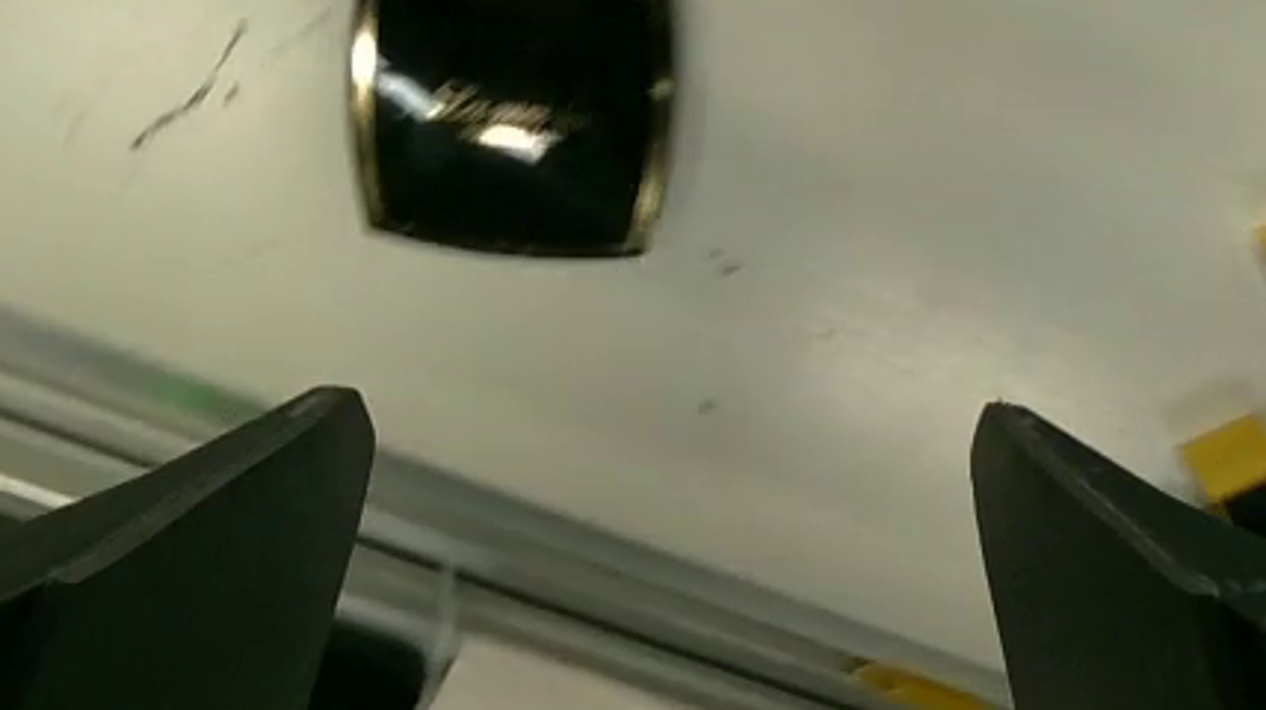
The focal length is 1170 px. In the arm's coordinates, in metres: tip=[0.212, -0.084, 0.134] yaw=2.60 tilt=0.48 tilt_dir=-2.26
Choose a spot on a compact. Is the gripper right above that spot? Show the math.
Compact: at (510, 99)
Spot straight below the gripper: (646, 169)
Gap right in the image ≈ -0.027 m
Gap up in the image ≈ 0.015 m
Image right, in the arm's axes = (cos(yaw), sin(yaw)) = (cos(2.60), sin(2.60)) = (-0.857, 0.516)
Image up, in the arm's axes = (-sin(yaw), cos(yaw)) = (-0.516, -0.857)
Move = gap right · image right + gap up · image up = -0.027 · (-0.857, 0.516) + 0.015 · (-0.516, -0.857) = (0.015, -0.027) m
New position = tip + move = (0.212, -0.084) + (0.015, -0.027) = (0.227, -0.111) m
Distance to move = √(0.015² + (-0.027)²) = 0.031 m
Lined up (within 0.02 m)? 0.031 ≥ 0.02, so no
